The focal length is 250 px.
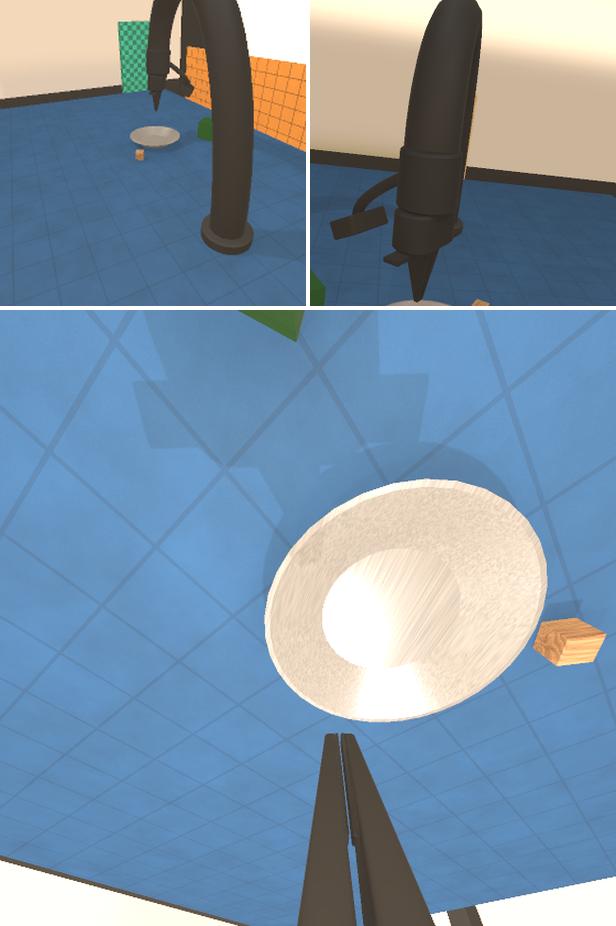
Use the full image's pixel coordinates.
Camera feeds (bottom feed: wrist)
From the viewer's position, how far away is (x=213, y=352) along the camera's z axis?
4.15 inches

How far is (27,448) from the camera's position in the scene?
12.2cm

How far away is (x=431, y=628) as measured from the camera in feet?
0.551

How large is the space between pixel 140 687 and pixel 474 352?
10.96 inches

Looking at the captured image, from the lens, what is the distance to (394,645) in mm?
175

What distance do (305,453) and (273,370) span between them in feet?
0.107

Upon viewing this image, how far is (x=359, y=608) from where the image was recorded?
161 millimetres

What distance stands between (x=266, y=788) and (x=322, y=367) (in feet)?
1.113

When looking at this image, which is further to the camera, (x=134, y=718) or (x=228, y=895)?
(x=228, y=895)

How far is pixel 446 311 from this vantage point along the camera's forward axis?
0.100m

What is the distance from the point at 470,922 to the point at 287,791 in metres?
1.939

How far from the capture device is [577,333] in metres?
0.103

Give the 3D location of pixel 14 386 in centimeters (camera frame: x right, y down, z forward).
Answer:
(-13.0, -10.2, 11.0)

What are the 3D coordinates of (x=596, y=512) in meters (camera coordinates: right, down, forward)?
(0.157, -0.057, 0.137)

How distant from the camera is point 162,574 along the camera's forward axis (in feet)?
0.502

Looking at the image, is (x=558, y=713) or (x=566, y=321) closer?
(x=566, y=321)

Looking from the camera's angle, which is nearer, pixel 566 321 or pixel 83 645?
pixel 566 321
